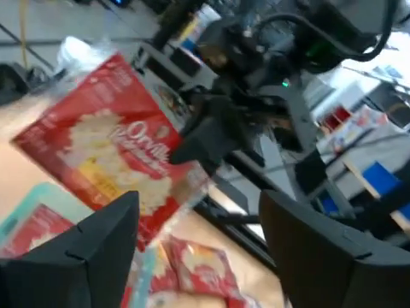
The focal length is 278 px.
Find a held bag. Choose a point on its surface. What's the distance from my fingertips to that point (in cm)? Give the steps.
Where the fingertips would meet: pixel (200, 205), depth ≈ 11.0 cm
Held bag: pixel (108, 150), depth ≈ 23.3 cm
Forward = object depth − fingertip depth = 23.3 − 11.0 = 12.3 cm
Right of the fingertips ≈ -6.6 cm
Down from the fingertips ≈ -2.5 cm
Total distance = √(forward² + right² + down²) = √(12.3² + (-6.6)² + (-2.5)²) = 14.2 cm
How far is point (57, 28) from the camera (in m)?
3.138
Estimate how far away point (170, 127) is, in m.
0.259
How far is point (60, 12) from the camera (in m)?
3.580
